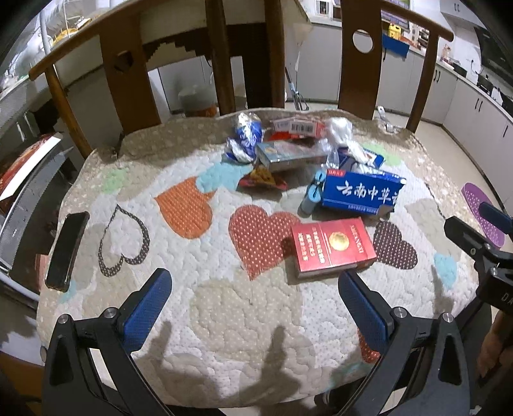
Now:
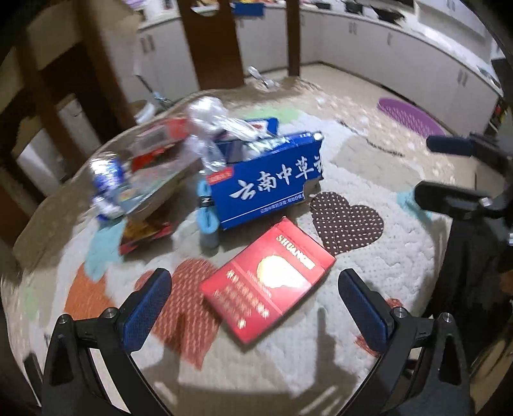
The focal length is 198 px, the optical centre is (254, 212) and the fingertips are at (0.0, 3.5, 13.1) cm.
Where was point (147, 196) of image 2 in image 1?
[285, 159]
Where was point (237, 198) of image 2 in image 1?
[339, 190]
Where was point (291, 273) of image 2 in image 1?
[348, 248]
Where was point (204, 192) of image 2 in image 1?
[318, 178]
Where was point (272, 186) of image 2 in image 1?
[362, 195]
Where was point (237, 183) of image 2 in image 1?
[344, 182]
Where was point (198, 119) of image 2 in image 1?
[334, 130]
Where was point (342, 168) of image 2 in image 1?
[410, 215]
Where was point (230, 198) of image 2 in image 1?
[335, 188]
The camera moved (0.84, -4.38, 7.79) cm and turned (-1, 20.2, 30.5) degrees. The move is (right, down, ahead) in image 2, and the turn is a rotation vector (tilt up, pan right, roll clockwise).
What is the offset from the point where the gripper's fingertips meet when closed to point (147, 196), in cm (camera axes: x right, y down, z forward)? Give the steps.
Match in image 1: (285, 159)
Lens distortion: too large to triangulate
Estimated depth: about 14.1 cm
Right of the camera: about -8.6 cm
Down from the camera: about -1.3 cm
Offset = (right, down, depth) - fingertips = (-8.6, -1.3, 14.1) - (0.0, 3.5, 13.1) = (-8.6, -4.8, 1.0) cm
Between the fingers? no
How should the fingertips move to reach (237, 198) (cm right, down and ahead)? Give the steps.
Match in image 1: (339, 190)
Lens distortion: too large to triangulate
Estimated depth: about 14.9 cm
Right of the camera = (x - centre x) * depth / focal length = (237 - 254) * 14.9 / 198 = -1.3 cm
Down from the camera = (y - centre y) * depth / focal length = (198 - 212) * 14.9 / 198 = -1.1 cm
Offset = (right, down, depth) - fingertips = (-1.3, -1.1, 14.9) - (0.0, 3.5, 13.1) = (-1.3, -4.6, 1.8) cm
Between the fingers? no
